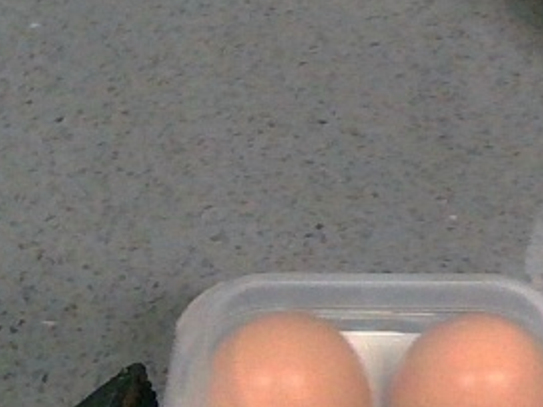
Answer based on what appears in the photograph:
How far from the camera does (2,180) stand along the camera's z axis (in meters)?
0.305

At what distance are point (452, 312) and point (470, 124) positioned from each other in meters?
0.160

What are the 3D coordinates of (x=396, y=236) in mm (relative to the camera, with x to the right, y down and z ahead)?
(45, 12, 287)

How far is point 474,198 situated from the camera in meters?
0.301

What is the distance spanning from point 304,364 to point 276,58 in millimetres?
208

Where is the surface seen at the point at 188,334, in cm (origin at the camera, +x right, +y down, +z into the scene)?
(-1.9, 3.1, 19.2)

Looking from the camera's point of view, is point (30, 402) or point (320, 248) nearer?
point (30, 402)

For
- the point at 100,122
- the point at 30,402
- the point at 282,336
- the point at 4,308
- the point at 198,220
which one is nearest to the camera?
the point at 282,336

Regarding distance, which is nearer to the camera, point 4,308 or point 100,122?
point 4,308

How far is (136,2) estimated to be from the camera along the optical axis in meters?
0.389

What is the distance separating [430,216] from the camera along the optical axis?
29.4cm

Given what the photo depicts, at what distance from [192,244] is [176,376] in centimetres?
9.9

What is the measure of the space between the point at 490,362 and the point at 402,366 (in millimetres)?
21

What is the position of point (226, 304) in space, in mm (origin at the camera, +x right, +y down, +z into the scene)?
(-10, 24, 192)

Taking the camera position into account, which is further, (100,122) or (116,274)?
(100,122)

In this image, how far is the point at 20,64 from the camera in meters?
0.353

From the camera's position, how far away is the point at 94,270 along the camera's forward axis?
27.6cm

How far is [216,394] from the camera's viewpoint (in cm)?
17.9

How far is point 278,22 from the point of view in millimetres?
381

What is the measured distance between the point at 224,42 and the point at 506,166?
13.9cm

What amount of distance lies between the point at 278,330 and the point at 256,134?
0.153 metres

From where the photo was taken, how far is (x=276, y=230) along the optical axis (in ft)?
0.945

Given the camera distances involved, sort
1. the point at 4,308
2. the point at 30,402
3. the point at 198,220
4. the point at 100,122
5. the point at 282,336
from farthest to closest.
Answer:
the point at 100,122
the point at 198,220
the point at 4,308
the point at 30,402
the point at 282,336
